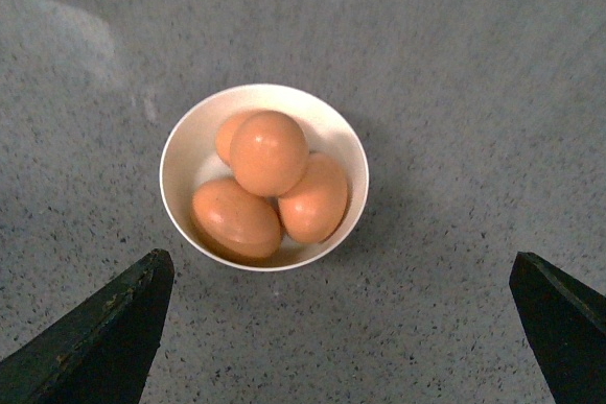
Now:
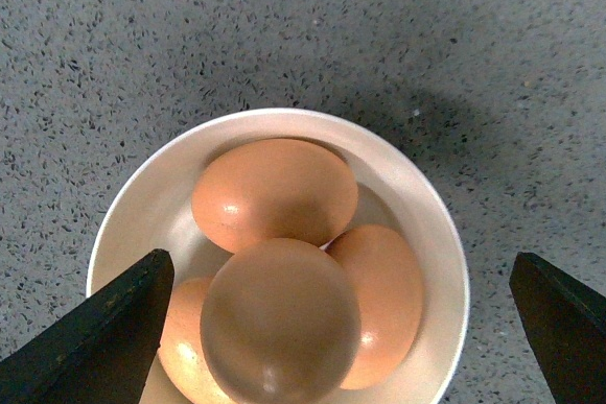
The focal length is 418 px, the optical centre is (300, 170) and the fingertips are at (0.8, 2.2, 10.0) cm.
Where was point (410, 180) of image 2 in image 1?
[338, 125]
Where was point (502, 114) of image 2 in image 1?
[386, 122]
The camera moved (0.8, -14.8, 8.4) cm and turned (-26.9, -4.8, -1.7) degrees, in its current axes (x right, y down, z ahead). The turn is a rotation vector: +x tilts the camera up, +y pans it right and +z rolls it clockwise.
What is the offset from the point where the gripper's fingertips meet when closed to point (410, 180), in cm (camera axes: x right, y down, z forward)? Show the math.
Same point in image 1: (338, 125)
Lens distortion: small
Corrected for the turn = (338, 125) rotated by (26.9, 4.8, 1.7) degrees = (390, -102)
Shift in y = -102 − 180 = -282 px
Pixels from centre = -102 − 170 = -272 px
Depth = (focal length × move down − pixels from centre × move ahead) ÷ shift = (418 × (-14.8) − (-272) × 8.4) ÷ (-282) = (-6186.4 − (-2284.8)) ÷ (-282) = -3901.6 ÷ (-282) = 13.8 cm
Right of the camera = (x − centre x) × depth ÷ focal length = (410 − 300) × 13.8 ÷ 418 = 3.6 cm
Down from the camera = (y − centre y) × depth ÷ focal length = (180 − 170) × 13.8 ÷ 418 = 0.3 cm
Offset = (right, down, depth) − fingertips = (3.6, 0.3, 13.8) − (0.8, 2.2, 10.0) = (2.8, -1.9, 3.8) cm
Between the fingers? no
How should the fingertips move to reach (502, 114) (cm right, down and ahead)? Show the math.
Same point in image 1: (386, 122)
Lens distortion: small
Corrected for the turn = (386, 122) rotated by (26.9, 4.8, 1.7) degrees = (449, -106)
Shift in y = -106 − 114 = -220 px
Pixels from centre = -106 − 170 = -276 px
Depth = (focal length × move down − pixels from centre × move ahead) ÷ shift = (418 × (-14.8) − (-276) × 8.4) ÷ (-220) = (-6186.4 − (-2318.4)) ÷ (-220) = -3868 ÷ (-220) = 17.6 cm
Right of the camera = (x − centre x) × depth ÷ focal length = (502 − 300) × 17.6 ÷ 418 = 8.5 cm
Down from the camera = (y − centre y) × depth ÷ focal length = (114 − 170) × 17.6 ÷ 418 = -2.4 cm
Offset = (right, down, depth) − fingertips = (8.5, -2.4, 17.6) − (0.8, 2.2, 10.0) = (7.7, -4.6, 7.6) cm
Between the fingers? no
